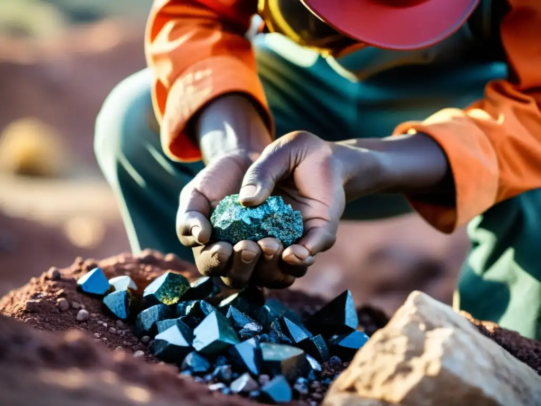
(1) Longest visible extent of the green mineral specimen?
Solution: 7.4 centimeters
